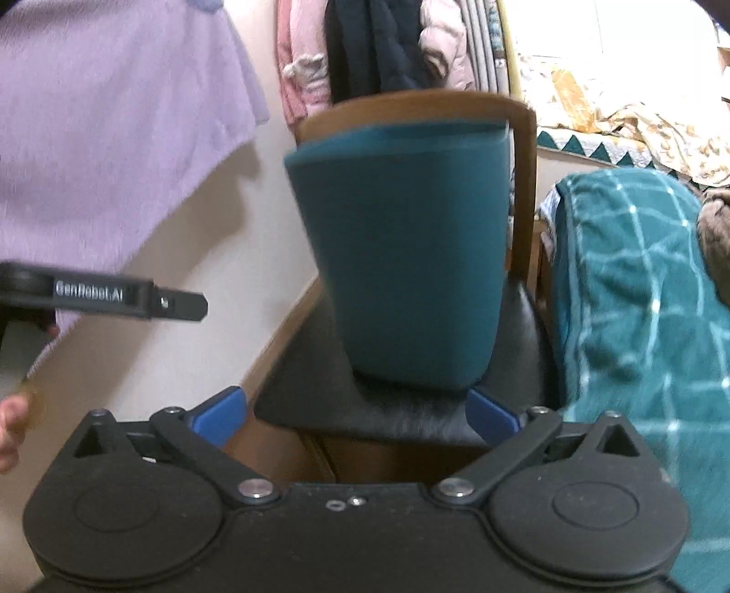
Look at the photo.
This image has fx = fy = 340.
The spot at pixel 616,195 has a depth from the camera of 0.407 meters.
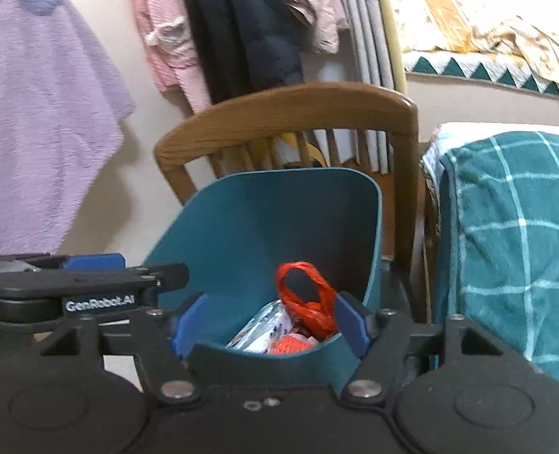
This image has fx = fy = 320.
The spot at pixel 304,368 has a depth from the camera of 0.198 meters.
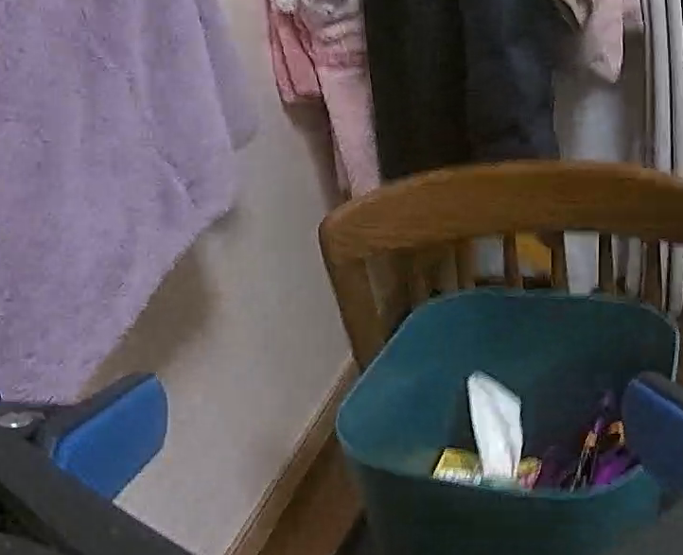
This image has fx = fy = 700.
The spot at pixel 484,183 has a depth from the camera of 0.705 meters.
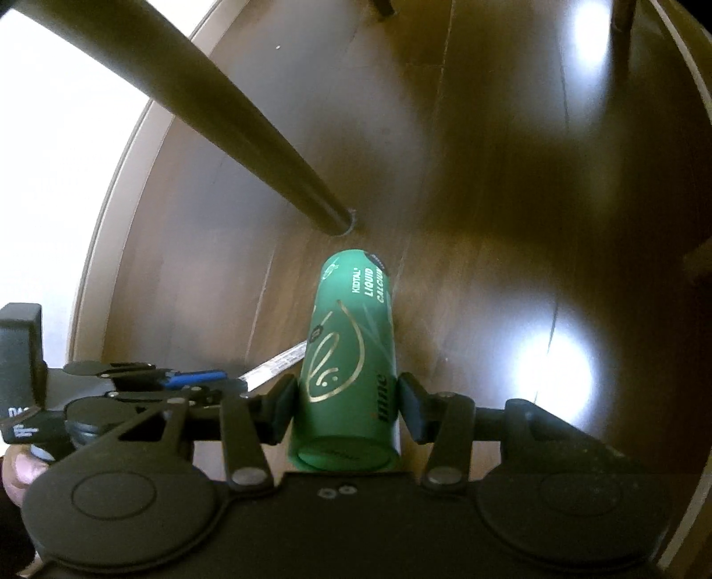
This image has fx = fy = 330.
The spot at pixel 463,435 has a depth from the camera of 0.072 meters.
